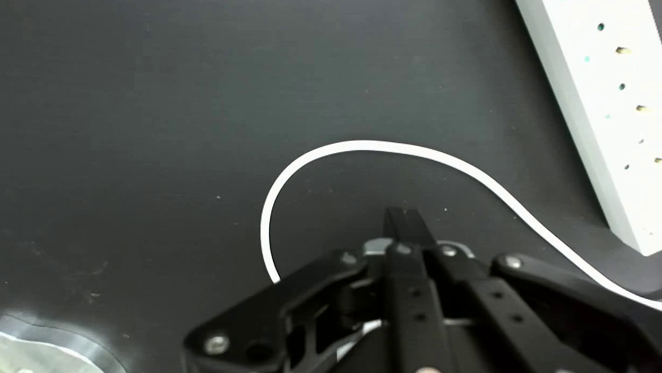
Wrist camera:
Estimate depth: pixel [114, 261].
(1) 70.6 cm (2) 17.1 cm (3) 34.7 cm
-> 3
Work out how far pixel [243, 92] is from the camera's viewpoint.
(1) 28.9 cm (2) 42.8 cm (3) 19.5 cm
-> 1
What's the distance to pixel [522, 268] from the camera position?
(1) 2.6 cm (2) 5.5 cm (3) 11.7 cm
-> 3
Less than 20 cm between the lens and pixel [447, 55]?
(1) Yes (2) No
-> 2
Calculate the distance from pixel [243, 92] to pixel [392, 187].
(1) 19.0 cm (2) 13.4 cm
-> 2
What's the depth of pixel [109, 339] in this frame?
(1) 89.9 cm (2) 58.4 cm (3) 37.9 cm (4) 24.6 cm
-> 3
